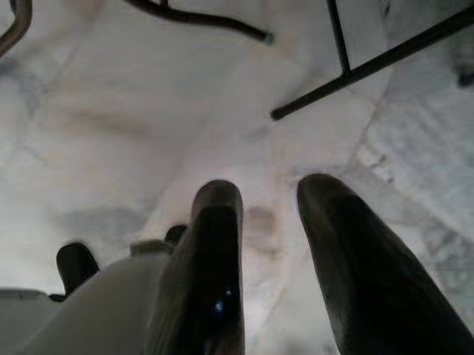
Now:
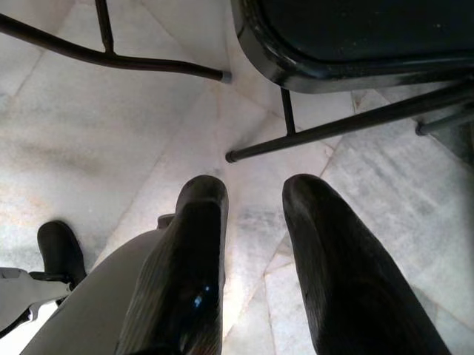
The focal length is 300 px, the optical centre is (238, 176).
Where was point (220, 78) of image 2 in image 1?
[262, 39]
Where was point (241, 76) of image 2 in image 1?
[281, 37]
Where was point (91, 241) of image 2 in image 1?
[139, 204]
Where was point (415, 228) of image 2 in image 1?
[464, 182]
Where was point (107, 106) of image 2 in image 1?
[152, 71]
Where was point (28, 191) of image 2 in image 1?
[78, 157]
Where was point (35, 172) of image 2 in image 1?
[85, 138]
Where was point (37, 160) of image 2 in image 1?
[86, 125]
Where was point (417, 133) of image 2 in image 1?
[460, 86]
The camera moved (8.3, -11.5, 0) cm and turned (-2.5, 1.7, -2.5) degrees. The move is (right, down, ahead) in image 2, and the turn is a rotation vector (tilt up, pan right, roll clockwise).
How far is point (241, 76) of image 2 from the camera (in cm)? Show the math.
In image 1: (281, 37)
Lens distortion: small
Corrected for the turn = (281, 37) rotated by (2.5, -1.7, 2.5) degrees = (279, 23)
Disparity in y = 23 - 76 = -53 px
Pixels from centre = 23 - 176 = -153 px
Depth = (focal length · move down - pixels from centre · move ahead) / disparity = (300 · (-11.5) - (-153) · 0) / (-53) = (-3450 - 0) / (-53) = -3450 / (-53) = 65.1 cm
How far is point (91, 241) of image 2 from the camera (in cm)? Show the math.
In image 1: (139, 204)
Lens distortion: small
Corrected for the turn = (139, 204) rotated by (2.5, -1.7, 2.5) degrees = (128, 186)
Disparity in y = 186 - 241 = -55 px
Pixels from centre = 186 - 176 = 10 px
Depth = (focal length · move down - pixels from centre · move ahead) / disparity = (300 · (-11.5) - 10 · 0) / (-55) = (-3450 - 0) / (-55) = -3450 / (-55) = 62.7 cm
